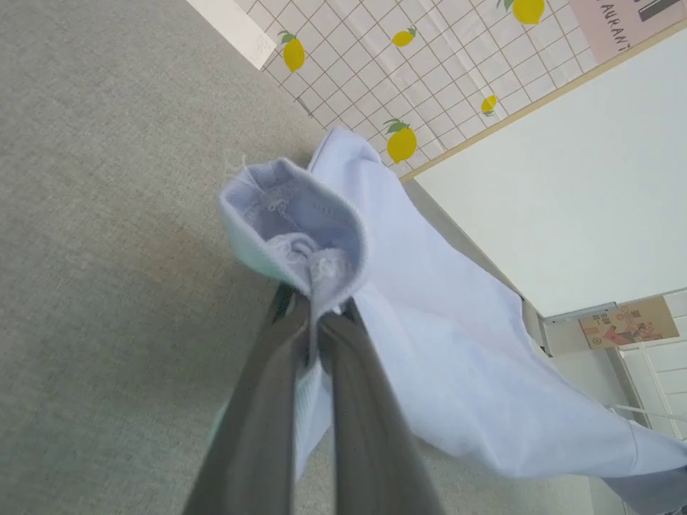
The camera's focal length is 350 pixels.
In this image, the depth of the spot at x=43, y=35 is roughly 6.4 inches.
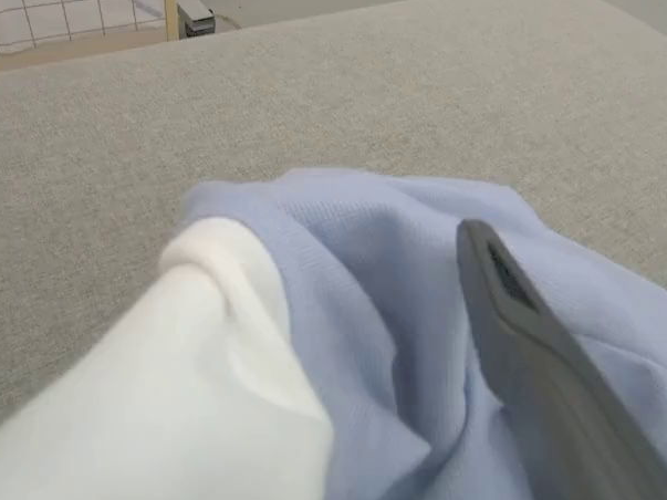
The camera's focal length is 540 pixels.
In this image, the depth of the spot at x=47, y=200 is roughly 9.5 inches.
